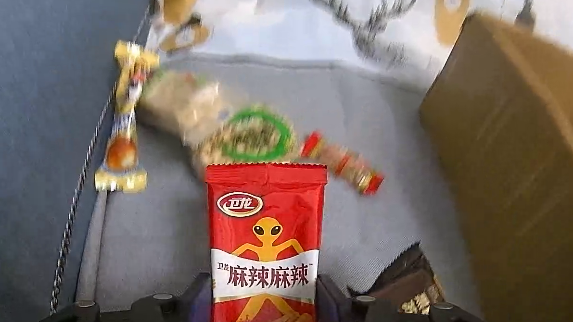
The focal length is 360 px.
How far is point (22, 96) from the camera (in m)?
0.14
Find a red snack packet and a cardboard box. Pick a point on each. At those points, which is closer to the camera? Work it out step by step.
Red snack packet: at (264, 207), depth ≈ 14.0 cm
Cardboard box: at (534, 133), depth ≈ 18.5 cm
Depths: 14.0 < 18.5
Answer: red snack packet
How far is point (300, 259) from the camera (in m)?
0.14
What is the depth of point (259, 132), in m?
0.26
